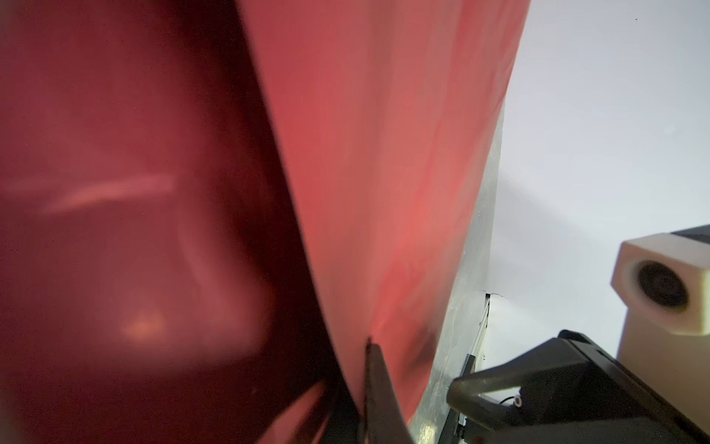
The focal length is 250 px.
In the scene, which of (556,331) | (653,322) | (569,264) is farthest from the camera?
(556,331)

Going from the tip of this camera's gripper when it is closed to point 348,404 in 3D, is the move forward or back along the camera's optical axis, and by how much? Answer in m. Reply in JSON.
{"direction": "back", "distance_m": 0.028}

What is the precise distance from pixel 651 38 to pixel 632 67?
4.3cm

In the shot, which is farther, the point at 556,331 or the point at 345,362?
the point at 556,331

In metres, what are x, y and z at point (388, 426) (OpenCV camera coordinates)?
(0.007, 0.047, 0.060)

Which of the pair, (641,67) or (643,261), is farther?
(641,67)

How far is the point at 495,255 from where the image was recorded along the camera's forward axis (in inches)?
23.64

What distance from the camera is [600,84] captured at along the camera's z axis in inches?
18.03

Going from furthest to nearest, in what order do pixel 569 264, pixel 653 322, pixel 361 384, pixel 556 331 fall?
1. pixel 556 331
2. pixel 569 264
3. pixel 653 322
4. pixel 361 384

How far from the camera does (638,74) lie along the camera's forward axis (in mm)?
435

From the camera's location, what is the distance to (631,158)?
1.496 feet

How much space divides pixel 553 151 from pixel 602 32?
20.0cm

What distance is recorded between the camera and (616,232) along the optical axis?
1.592 feet

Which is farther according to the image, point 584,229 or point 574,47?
point 584,229

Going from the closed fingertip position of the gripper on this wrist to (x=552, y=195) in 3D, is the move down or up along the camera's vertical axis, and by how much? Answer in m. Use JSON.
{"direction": "up", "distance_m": 0.096}

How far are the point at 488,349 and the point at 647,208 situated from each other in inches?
17.93

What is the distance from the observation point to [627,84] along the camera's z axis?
0.442 meters

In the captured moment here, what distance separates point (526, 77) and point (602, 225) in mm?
313

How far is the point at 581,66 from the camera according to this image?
18.33 inches

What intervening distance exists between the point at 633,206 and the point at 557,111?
21.6 cm

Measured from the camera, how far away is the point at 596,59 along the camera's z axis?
1.494ft

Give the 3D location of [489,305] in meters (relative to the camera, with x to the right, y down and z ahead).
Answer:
(0.342, 0.213, 0.647)

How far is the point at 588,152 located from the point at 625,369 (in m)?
0.520

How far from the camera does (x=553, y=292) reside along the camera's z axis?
0.564 meters

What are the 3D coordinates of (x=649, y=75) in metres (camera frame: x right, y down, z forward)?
(0.504, -0.231, 0.429)

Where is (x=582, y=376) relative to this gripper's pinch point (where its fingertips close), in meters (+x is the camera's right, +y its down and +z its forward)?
(0.110, 0.021, 0.027)

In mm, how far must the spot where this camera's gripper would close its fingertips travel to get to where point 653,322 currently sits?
130
